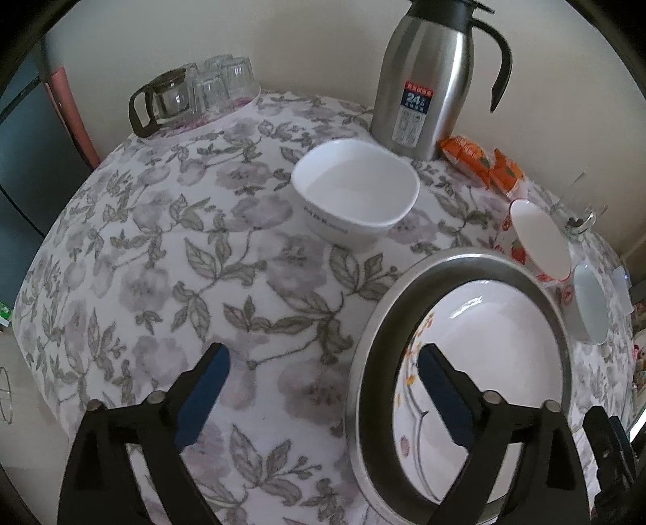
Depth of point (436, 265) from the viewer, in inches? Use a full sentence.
Point (436, 265) lies at roughly 7 inches from the camera.
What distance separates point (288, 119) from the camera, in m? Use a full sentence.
Point (288, 119) has a depth from the camera of 0.35 metres.
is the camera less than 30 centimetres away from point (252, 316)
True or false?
true
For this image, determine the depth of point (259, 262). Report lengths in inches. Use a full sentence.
Seen from the camera, point (259, 262) lies at a depth of 9 inches.
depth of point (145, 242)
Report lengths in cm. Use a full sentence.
Point (145, 242) is at a depth of 24 centimetres.
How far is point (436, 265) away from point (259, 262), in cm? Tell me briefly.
Straight-line distance, point (436, 265) to point (259, 262): 16 centimetres.
